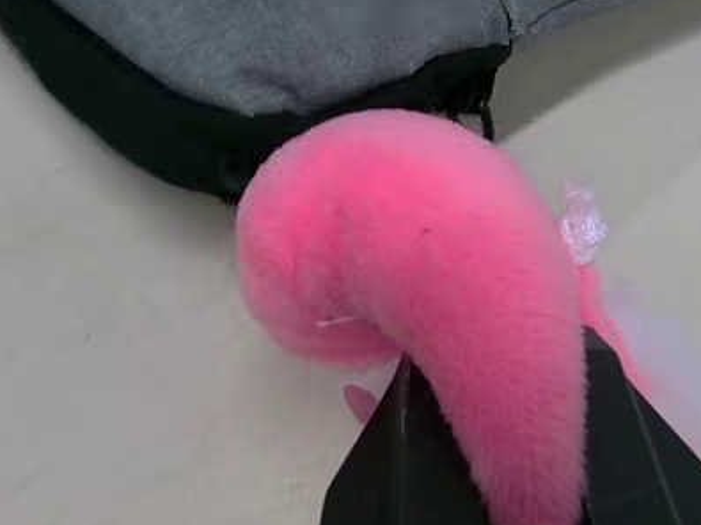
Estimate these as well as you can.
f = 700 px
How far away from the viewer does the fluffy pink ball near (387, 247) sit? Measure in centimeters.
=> 7.1cm.
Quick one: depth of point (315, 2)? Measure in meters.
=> 0.150m.
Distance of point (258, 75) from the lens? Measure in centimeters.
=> 14.2cm.
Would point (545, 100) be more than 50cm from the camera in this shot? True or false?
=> False.
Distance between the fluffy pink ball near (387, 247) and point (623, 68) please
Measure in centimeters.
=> 18.6cm.
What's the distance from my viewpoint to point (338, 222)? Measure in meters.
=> 0.080m.
